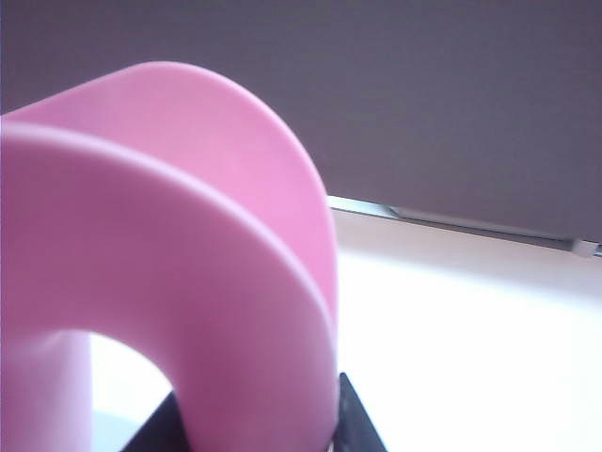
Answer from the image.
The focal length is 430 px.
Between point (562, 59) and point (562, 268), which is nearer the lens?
point (562, 59)
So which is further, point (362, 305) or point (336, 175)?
point (336, 175)
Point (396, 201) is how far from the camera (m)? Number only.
0.521
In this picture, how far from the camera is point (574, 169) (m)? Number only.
0.455
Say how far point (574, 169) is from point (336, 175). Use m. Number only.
0.255
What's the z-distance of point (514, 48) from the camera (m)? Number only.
0.411
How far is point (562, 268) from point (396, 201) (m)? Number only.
0.195
